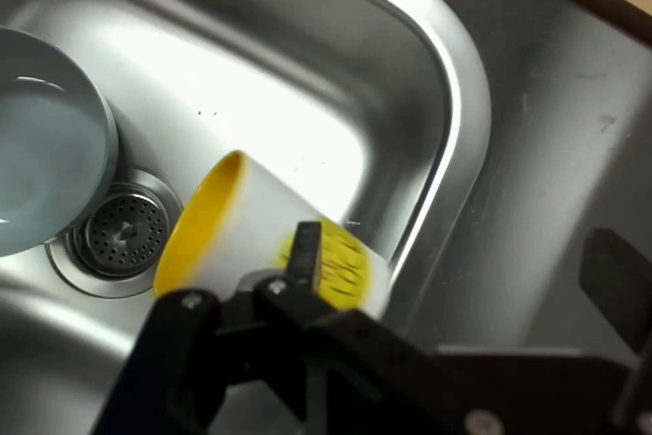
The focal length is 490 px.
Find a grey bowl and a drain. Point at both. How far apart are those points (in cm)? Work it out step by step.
Grey bowl: pixel (8, 142), depth ~ 42.0 cm
Drain: pixel (125, 232), depth ~ 43.1 cm
Gap in the image plane ~ 12.3 cm
Depth gap = 43.1 - 42.0 = 1.1 cm
Straight-line distance = sqrt(gap in the image plane**2 + depth gap**2) = sqrt(12.3**2 + 1.1**2) = 12.3 cm
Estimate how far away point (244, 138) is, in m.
0.444
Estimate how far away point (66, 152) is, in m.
0.424
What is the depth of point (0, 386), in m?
0.390
